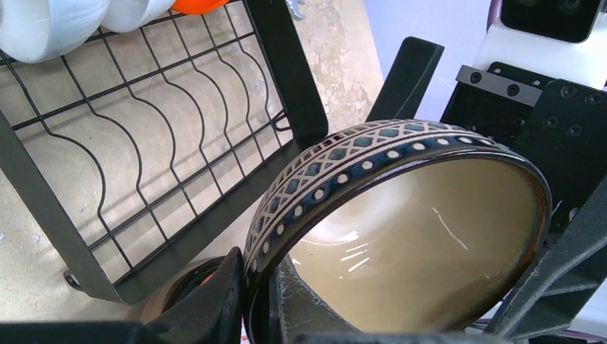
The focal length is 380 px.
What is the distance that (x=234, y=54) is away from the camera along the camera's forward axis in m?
0.414

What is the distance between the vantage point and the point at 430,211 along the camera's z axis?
159 millimetres

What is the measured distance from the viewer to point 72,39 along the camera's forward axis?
0.194 metres

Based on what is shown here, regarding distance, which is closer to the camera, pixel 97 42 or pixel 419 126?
pixel 419 126

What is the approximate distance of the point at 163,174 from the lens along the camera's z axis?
32.6 centimetres

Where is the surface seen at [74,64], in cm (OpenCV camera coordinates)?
(-17.2, -8.0, 27.5)

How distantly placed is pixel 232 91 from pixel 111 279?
223 millimetres

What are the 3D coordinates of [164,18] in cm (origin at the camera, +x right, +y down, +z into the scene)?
(-12.5, -13.8, 33.9)

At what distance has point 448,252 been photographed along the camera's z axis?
6.47 inches

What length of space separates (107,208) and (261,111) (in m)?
0.210

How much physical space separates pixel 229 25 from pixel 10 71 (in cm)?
22.2

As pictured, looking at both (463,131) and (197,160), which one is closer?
(463,131)

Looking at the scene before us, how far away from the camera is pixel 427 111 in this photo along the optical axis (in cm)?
72.9

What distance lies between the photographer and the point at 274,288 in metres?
0.100

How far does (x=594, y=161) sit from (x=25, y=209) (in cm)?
32.1

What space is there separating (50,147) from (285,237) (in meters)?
0.233

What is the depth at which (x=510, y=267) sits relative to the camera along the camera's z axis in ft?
0.512

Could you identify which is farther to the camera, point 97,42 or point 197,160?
point 197,160

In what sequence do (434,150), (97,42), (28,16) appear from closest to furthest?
1. (434,150)
2. (28,16)
3. (97,42)

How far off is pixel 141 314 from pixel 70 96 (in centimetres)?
17.5

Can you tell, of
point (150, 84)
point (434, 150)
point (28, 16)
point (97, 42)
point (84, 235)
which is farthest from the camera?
point (150, 84)

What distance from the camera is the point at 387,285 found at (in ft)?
0.555

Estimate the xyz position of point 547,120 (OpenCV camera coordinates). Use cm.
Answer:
(11.2, -2.3, 18.0)
